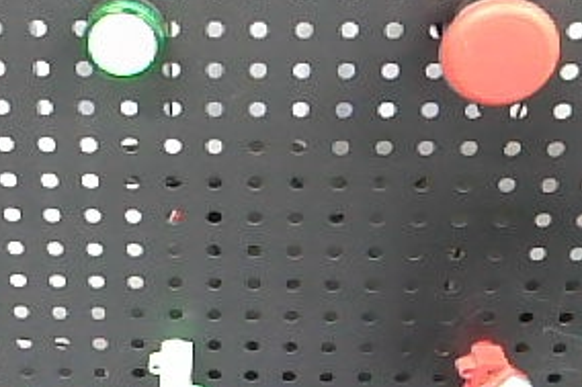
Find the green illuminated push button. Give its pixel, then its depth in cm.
(126, 37), 34.6 cm
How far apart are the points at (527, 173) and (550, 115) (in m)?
0.025
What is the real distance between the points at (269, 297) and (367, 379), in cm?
6.0
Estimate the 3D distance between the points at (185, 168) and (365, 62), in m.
0.080
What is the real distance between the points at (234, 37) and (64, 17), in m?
0.061
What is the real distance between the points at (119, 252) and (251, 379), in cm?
8.3
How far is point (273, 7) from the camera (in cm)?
35.3
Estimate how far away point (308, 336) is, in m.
0.415
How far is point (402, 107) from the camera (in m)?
0.368
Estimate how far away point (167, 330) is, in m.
0.417
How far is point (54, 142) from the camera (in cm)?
37.9
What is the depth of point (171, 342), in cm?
41.7
